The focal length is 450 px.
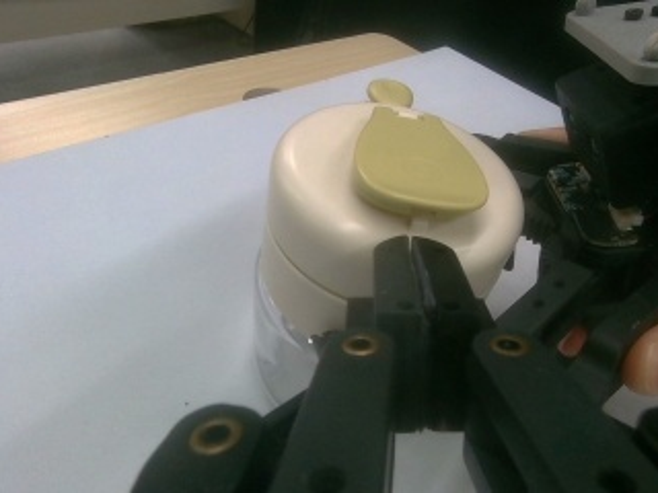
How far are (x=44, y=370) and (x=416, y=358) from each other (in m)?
0.179

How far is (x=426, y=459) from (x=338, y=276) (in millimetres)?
128

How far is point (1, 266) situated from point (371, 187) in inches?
8.38

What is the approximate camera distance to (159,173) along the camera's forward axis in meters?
0.288

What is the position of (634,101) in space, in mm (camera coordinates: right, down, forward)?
(76, -36, 104)

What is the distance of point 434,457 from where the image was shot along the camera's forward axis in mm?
186

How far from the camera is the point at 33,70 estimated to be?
1.507 meters

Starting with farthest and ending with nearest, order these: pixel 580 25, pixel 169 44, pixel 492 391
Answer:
pixel 169 44, pixel 580 25, pixel 492 391

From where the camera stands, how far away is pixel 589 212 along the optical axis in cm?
13.1

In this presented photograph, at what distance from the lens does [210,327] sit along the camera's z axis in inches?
8.51

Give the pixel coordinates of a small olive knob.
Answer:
[389,91]

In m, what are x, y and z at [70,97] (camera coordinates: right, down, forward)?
(-0.205, -0.119, 0.370)

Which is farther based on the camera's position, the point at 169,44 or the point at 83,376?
the point at 169,44

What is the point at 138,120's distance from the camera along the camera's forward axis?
0.363m

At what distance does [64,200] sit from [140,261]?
0.215 ft

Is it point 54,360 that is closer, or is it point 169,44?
point 54,360

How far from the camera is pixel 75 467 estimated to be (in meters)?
0.169

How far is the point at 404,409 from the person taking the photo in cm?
7.6
